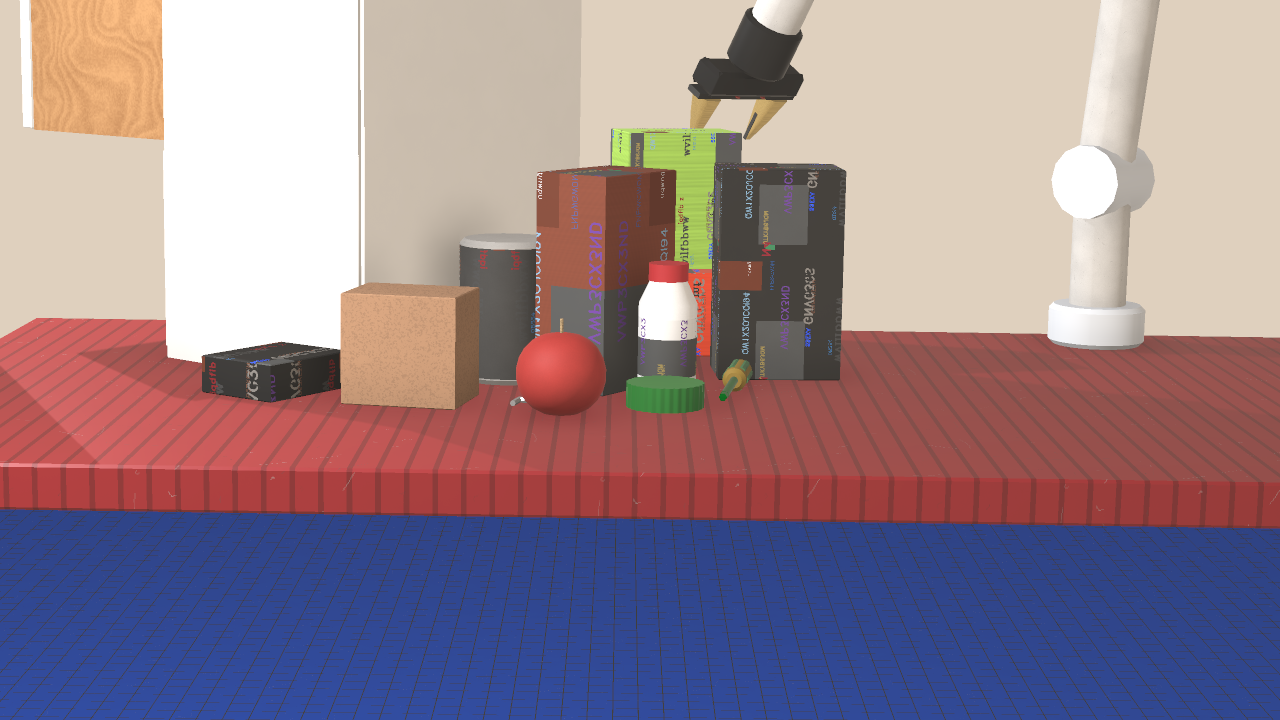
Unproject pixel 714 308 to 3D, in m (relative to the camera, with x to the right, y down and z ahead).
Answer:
(0.059, -0.041, 1.815)

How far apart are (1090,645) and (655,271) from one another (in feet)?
8.29

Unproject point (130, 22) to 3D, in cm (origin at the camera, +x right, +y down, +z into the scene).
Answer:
(-41.3, -27.3, 184.3)

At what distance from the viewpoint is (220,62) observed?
1769mm

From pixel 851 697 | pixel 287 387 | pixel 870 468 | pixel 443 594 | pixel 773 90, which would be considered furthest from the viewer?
pixel 443 594

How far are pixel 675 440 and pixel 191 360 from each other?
1.586 ft

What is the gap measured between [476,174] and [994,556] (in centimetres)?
303.7

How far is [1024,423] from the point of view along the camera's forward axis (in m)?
1.63

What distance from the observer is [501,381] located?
174.0 cm

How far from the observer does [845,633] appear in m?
4.08

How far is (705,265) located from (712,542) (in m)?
2.81

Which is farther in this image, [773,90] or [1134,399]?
[773,90]

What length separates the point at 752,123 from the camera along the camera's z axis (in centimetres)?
225.4

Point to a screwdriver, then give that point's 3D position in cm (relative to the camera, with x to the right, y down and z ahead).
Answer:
(735, 377), at (7.2, 1.3, 172.3)

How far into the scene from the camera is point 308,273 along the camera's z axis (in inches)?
68.38

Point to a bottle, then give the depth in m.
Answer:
(667, 322), 1.691 m

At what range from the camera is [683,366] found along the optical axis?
1.70m

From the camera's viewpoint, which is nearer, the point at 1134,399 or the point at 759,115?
the point at 1134,399

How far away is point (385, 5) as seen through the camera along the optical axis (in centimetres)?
169.0
